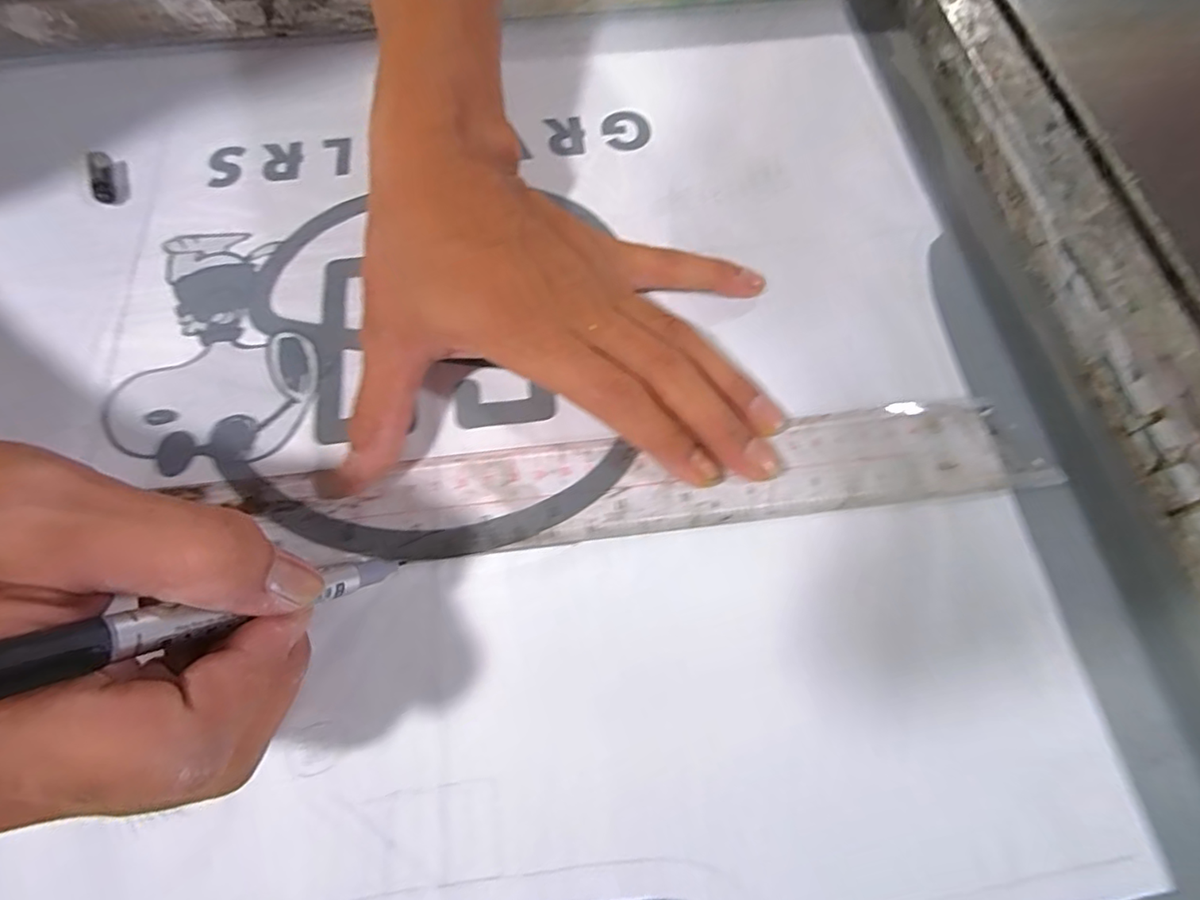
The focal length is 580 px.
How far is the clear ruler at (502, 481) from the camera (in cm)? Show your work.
Edges: (170, 492), (1061, 476)
Actual span ≈ 34.5 cm
Span in the image = √((1061 - 170)² + (492 - 476)²) = 891 px
Depth = focal length × actual span / span in the image = 580 × 34.5 / 891 = 22.5 cm
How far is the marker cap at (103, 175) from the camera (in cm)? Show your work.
Edges: (99, 151), (105, 205)
Actual span ≈ 2.6 cm
Span in the image = √((105 - 99)² + (205 - 151)²) = 54 px
Depth = focal length × actual span / span in the image = 580 × 2.6 / 54 = 27.9 cm
